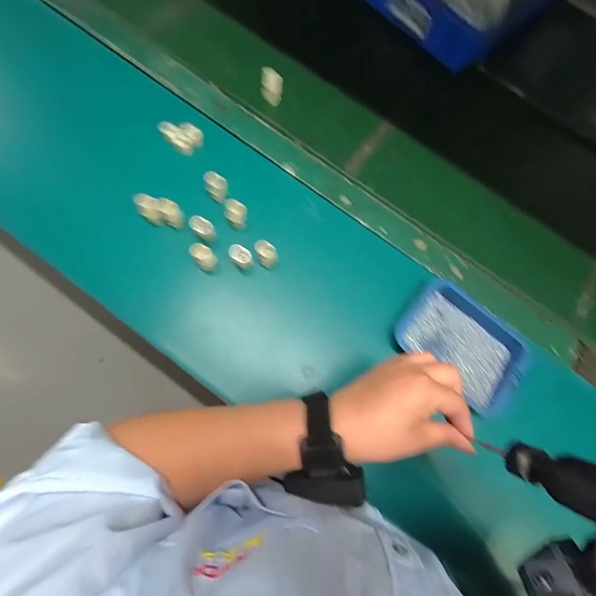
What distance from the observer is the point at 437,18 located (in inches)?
21.17

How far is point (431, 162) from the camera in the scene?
56.1cm

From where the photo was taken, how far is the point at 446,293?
43.4cm

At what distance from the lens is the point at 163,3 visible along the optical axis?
1.633 ft

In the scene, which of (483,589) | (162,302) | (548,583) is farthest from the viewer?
(162,302)

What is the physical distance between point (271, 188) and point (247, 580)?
442 mm

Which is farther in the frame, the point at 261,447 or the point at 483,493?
the point at 483,493

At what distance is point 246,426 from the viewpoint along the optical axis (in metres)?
0.28

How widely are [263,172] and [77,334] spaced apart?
0.85 meters

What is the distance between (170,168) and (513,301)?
0.60 metres

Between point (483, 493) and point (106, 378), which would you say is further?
point (106, 378)

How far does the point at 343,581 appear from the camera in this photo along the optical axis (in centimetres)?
18.3

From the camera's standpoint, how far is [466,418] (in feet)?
0.87

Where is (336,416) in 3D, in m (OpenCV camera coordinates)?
(0.031, 0.096, 0.255)

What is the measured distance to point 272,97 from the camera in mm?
505

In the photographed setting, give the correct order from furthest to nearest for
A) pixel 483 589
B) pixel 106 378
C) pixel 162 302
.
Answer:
pixel 106 378 → pixel 162 302 → pixel 483 589

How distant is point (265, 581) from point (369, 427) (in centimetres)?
11.9

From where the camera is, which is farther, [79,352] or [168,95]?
[79,352]

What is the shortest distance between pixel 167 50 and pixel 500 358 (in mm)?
691

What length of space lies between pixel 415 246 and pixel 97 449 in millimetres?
441

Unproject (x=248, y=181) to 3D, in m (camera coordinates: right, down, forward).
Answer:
(-0.075, -0.177, 0.478)

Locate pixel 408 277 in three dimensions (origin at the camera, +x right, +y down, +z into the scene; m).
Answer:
(0.162, -0.030, 0.460)

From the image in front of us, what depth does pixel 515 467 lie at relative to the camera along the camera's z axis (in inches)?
8.93
